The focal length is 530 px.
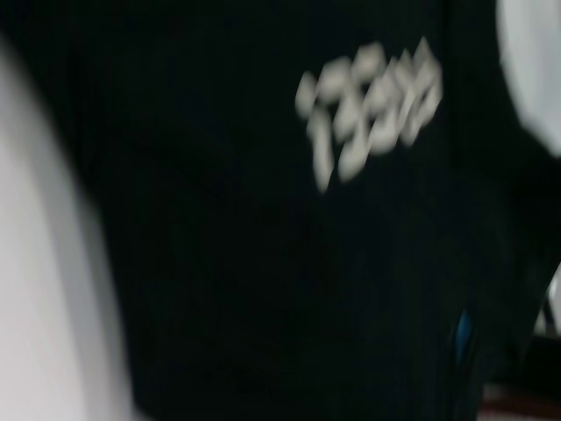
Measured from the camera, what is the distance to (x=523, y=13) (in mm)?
629

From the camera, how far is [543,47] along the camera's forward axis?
675 mm

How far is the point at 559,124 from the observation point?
2.211ft

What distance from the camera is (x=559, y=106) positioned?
690 millimetres

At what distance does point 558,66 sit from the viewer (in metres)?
0.721

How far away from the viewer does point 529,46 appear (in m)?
0.623

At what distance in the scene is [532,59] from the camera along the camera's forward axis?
0.626 m

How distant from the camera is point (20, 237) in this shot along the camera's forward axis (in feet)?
0.594
